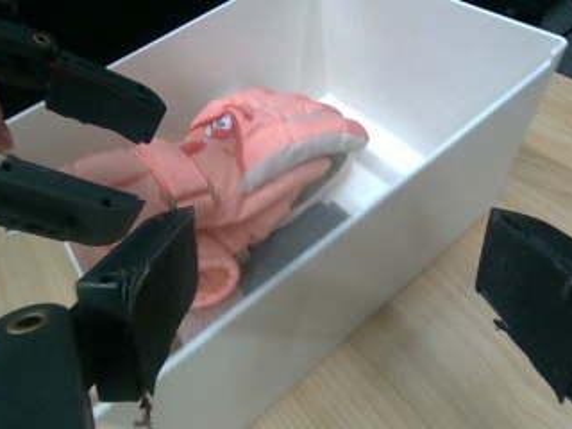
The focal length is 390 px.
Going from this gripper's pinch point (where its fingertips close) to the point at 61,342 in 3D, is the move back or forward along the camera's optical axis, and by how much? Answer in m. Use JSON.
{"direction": "back", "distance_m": 0.056}

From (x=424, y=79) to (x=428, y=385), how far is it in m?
0.221

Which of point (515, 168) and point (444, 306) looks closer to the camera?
point (444, 306)

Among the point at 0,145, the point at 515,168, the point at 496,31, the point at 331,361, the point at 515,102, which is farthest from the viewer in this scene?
the point at 515,168

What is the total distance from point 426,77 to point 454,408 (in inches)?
9.18

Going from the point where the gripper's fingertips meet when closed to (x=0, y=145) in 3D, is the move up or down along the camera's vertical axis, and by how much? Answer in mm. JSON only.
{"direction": "up", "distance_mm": 36}

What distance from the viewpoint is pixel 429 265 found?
0.969 ft

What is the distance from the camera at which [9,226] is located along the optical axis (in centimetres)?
11.3

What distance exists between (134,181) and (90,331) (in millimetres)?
154

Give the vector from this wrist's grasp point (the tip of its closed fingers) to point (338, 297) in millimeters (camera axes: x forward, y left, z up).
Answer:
(98, -16, -37)

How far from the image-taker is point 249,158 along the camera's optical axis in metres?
0.247

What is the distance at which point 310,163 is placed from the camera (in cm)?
26.6

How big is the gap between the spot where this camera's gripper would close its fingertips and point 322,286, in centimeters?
7.8

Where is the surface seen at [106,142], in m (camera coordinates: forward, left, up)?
(0.297, 0.135, 0.055)

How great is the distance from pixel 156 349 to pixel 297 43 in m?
0.336

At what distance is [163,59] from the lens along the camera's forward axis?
287 millimetres

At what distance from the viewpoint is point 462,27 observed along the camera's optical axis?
243 millimetres

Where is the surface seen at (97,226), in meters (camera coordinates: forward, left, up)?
(0.119, 0.057, -0.004)

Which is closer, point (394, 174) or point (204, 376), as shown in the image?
point (204, 376)

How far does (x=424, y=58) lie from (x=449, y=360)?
21.5 centimetres

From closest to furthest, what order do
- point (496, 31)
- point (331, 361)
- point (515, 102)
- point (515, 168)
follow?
point (515, 102), point (496, 31), point (331, 361), point (515, 168)

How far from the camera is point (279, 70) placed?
1.174 ft

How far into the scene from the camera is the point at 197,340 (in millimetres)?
146

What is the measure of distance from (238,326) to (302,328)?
0.191 ft

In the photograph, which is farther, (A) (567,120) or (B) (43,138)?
(A) (567,120)

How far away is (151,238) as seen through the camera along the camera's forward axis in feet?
0.256

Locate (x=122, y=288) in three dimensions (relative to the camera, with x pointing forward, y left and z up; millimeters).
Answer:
(62, 26, -12)
